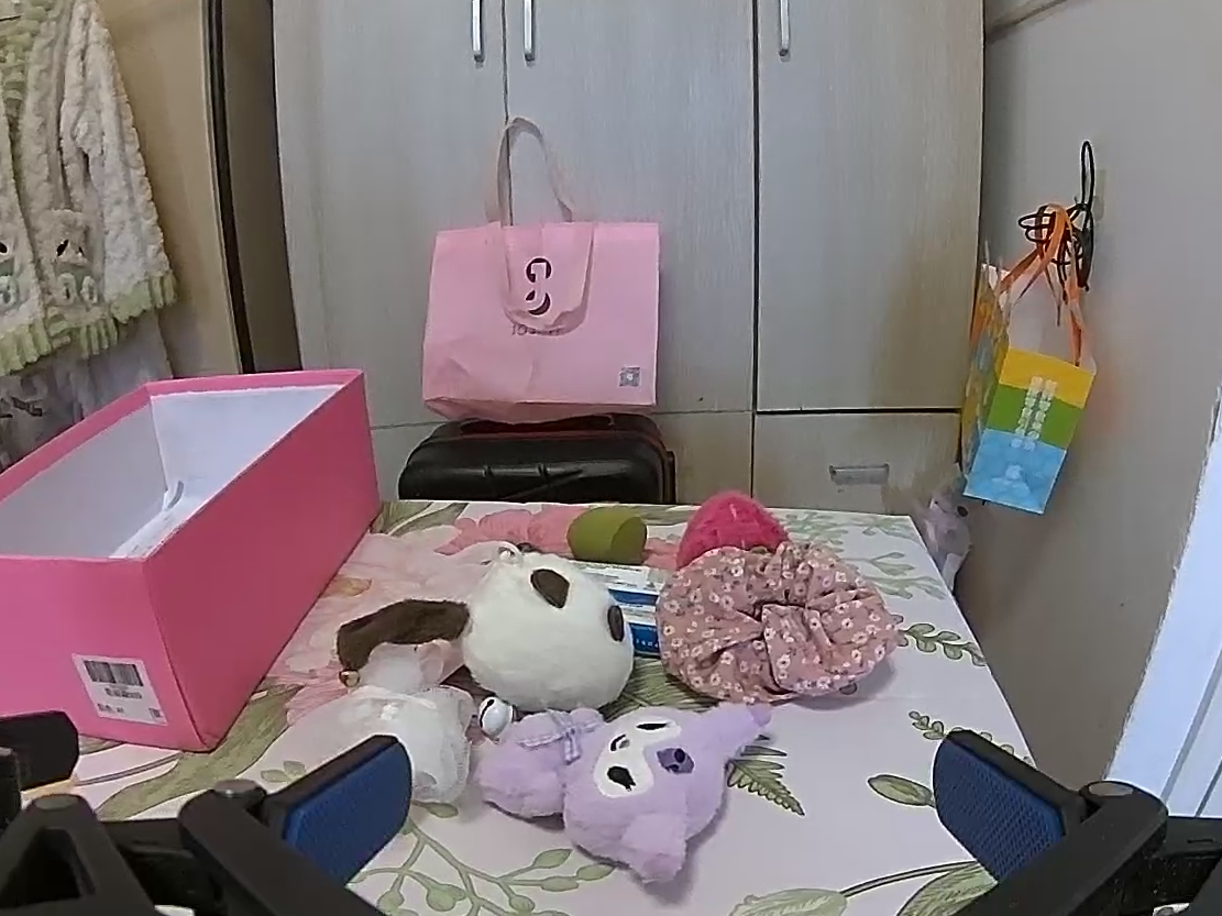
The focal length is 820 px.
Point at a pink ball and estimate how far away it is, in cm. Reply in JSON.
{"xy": [731, 523], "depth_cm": 43.5}
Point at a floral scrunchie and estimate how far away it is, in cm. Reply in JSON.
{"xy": [773, 620], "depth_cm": 38.3}
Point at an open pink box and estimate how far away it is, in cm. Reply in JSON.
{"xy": [141, 593], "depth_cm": 30.0}
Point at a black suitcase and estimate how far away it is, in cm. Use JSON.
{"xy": [537, 461], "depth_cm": 103.5}
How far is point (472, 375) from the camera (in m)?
1.037
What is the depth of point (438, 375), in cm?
103.6
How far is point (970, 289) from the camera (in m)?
1.159
